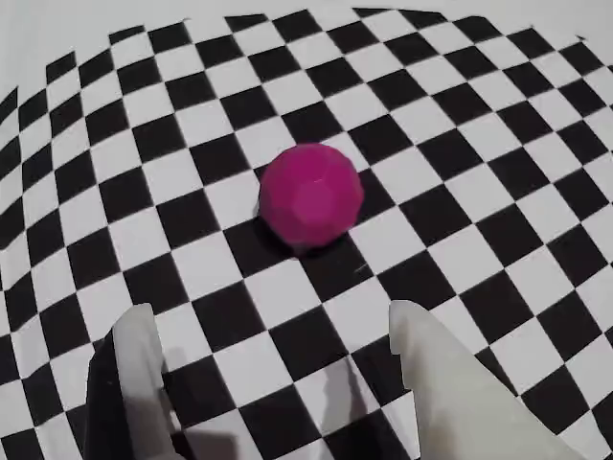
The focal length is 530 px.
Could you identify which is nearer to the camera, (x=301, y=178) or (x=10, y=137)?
(x=301, y=178)

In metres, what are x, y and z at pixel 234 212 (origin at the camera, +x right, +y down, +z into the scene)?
(-0.040, -0.005, 0.188)

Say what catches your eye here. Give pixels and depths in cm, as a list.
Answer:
- pink ball [310, 194]: 15.7 cm

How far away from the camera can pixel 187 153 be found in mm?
198

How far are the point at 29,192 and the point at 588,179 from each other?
238 mm

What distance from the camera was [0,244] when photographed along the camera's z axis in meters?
0.182

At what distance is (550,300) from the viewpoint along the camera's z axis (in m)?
0.168

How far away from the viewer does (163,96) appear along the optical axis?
21.1cm

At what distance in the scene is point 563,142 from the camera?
0.664ft

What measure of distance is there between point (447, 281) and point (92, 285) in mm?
126

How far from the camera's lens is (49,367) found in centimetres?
15.4

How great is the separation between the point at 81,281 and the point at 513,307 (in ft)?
0.503

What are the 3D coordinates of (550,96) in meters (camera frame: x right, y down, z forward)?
(0.093, -0.059, 0.215)

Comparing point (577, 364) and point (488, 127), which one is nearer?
point (577, 364)

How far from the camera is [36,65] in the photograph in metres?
0.230

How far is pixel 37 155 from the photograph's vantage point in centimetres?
19.9
